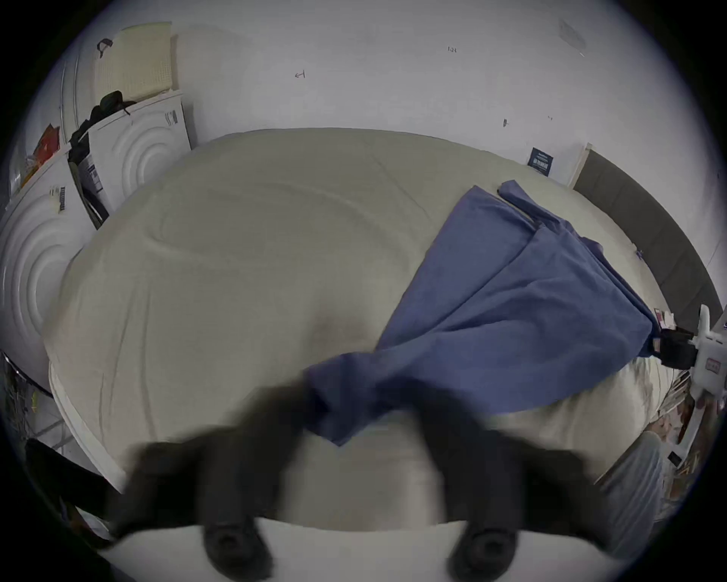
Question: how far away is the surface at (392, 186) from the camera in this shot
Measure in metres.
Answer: 0.330 m

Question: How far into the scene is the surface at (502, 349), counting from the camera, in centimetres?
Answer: 15.7 cm

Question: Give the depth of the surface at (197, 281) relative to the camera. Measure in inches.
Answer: 7.3 in

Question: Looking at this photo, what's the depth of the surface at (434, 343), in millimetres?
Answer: 149 mm

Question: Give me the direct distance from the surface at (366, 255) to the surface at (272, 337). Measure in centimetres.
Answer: 12.1 cm

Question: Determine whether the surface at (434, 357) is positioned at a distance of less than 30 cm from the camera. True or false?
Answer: true

